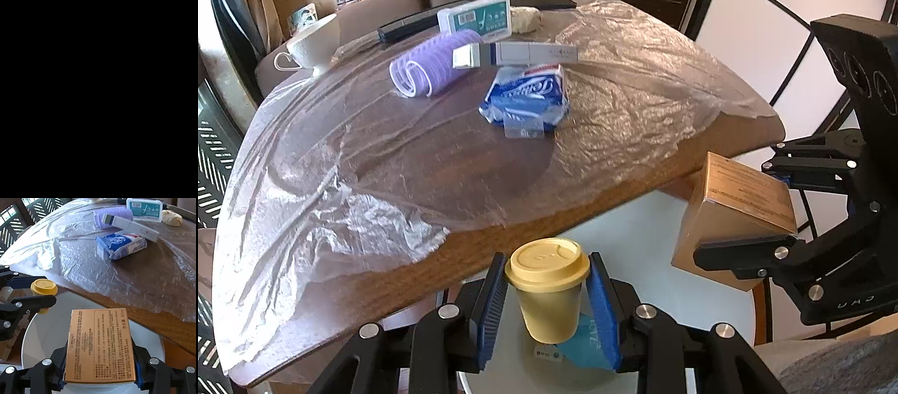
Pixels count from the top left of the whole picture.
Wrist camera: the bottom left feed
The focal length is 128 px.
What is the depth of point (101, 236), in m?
0.224
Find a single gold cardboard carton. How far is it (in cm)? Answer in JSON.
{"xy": [99, 344], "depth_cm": 8.7}
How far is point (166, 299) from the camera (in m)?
0.147
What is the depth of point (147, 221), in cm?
23.5
